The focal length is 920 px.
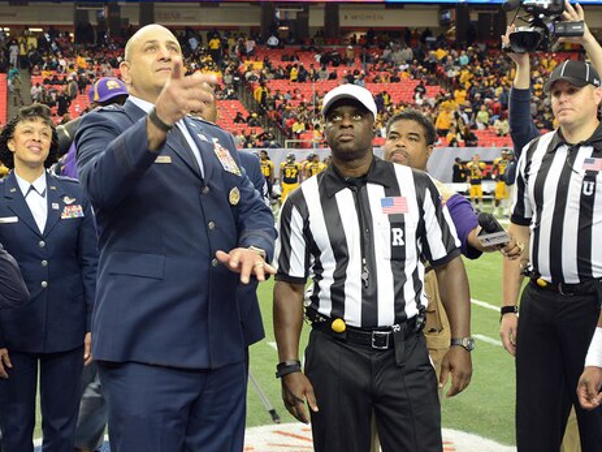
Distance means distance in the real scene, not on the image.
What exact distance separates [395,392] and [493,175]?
921 inches

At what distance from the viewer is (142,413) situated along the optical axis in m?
3.37

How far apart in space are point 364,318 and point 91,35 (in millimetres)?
37359

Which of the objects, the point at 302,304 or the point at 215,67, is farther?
the point at 215,67

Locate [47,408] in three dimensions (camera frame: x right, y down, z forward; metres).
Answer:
(-1.31, 0.94, 4.66)

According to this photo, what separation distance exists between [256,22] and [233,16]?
44.0 inches

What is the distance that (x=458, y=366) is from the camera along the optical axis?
4002mm

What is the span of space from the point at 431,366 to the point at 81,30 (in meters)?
37.7

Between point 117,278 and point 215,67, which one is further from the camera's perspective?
point 215,67

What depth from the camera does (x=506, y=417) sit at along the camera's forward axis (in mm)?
6805

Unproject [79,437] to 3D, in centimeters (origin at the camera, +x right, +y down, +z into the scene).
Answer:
(-134, 128, 547)

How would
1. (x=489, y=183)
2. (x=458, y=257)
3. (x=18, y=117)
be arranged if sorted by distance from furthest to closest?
1. (x=489, y=183)
2. (x=18, y=117)
3. (x=458, y=257)

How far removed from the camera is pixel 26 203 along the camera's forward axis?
187 inches

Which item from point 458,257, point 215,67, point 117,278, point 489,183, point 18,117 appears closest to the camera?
point 117,278

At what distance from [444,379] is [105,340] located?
63.4 inches

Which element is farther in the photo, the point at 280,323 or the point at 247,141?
the point at 247,141

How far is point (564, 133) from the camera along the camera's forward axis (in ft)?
15.4

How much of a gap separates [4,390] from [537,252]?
2.74 metres

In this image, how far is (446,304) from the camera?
13.5 ft

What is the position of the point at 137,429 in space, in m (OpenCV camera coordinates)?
(-0.61, 0.75, 3.37)

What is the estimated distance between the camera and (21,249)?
471 centimetres

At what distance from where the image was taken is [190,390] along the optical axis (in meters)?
3.45

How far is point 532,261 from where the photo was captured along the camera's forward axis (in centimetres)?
469
